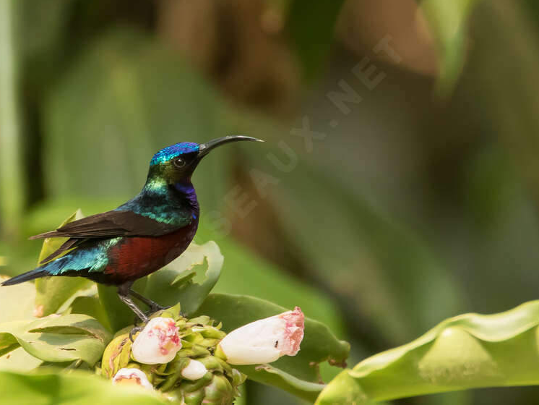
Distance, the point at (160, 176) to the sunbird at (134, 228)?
about 2.9 cm
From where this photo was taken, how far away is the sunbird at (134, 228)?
about 50.8 cm
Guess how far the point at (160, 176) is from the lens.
about 52.1 cm
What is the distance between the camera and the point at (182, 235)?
about 51.6 cm
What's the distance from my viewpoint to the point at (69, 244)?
about 51.1 cm
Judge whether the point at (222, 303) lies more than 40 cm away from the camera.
yep
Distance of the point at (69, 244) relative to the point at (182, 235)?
about 5.2 cm
